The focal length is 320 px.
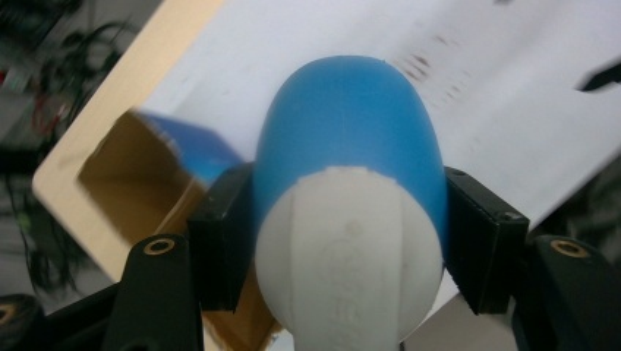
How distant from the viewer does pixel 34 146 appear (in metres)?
1.37

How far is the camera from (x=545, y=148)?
380mm

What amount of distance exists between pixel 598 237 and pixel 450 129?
306mm

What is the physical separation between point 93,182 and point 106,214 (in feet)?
0.15

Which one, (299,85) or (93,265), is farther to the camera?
(93,265)

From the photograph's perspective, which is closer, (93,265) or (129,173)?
(129,173)

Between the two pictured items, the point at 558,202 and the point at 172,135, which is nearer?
the point at 172,135

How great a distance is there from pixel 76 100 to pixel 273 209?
1.62 meters

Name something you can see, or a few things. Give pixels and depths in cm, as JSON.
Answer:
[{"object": "blue bottle", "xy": [349, 154], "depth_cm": 6.9}]

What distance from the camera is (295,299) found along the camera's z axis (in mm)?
60

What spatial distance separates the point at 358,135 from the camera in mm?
72

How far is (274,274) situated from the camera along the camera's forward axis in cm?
6.8

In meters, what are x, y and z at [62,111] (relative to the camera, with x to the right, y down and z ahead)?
(-1.058, -0.273, 1.342)

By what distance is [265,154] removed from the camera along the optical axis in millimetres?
81

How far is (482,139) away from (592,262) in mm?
368

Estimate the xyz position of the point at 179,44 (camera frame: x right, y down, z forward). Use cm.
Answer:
(-19.7, -19.7, 47.4)

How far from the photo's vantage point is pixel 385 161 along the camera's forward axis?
0.07 metres

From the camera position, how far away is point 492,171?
1.285 ft
